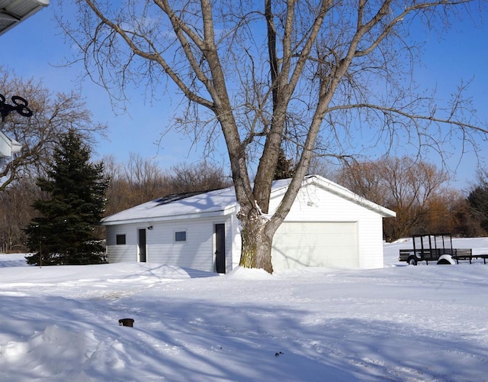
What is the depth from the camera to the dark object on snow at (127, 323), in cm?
726.6
